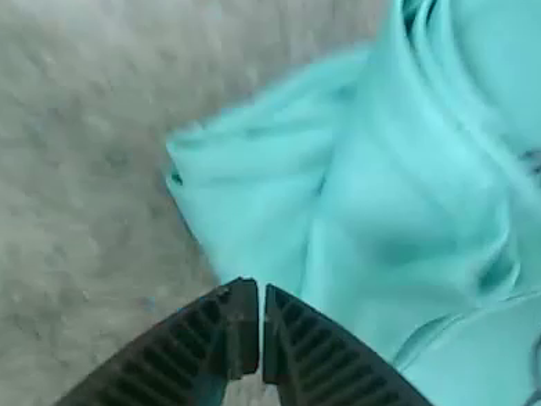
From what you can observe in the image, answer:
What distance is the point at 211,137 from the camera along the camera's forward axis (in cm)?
18.0

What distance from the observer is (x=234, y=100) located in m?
0.180

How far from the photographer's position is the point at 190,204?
187mm

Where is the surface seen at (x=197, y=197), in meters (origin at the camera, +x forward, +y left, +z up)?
(0.186, 0.022, 0.002)

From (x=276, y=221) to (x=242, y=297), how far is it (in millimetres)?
54

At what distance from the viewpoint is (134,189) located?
7.46 inches

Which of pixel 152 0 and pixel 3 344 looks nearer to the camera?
pixel 152 0

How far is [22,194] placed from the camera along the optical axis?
0.624 ft

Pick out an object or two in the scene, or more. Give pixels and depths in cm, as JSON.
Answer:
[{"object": "teal shirt", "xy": [468, 212], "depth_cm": 17.2}]

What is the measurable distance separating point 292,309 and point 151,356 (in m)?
0.031

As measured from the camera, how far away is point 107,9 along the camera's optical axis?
0.173 meters

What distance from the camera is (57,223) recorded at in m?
0.193

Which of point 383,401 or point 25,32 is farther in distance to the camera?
point 25,32

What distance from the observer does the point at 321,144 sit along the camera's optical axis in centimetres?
17.8

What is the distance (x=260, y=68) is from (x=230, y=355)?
89 mm

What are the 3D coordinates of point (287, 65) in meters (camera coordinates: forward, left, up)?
(0.177, -0.005, 0.039)

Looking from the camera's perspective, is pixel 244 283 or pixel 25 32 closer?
pixel 244 283

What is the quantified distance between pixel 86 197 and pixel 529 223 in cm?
13.2
